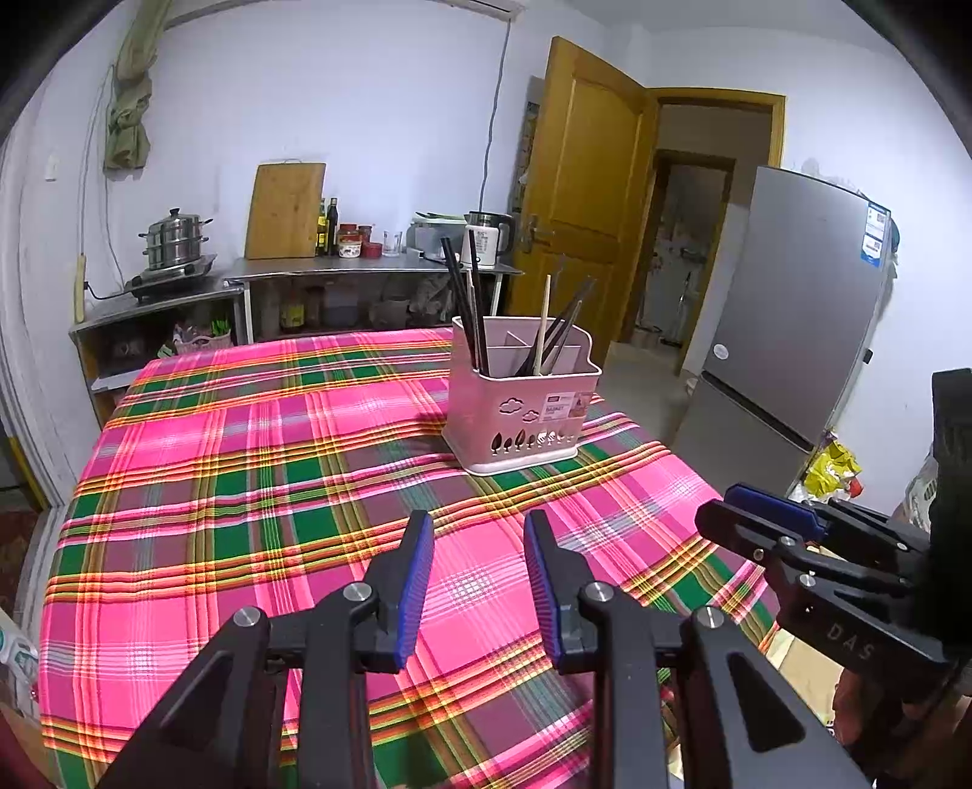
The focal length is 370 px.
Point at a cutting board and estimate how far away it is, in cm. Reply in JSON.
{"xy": [285, 204], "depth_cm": 122.5}
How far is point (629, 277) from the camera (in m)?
2.01
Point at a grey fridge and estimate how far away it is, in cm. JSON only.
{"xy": [788, 349], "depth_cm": 82.1}
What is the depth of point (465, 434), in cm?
39.0
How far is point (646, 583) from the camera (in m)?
0.29
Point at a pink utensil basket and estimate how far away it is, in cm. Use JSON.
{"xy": [504, 423], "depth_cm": 36.8}
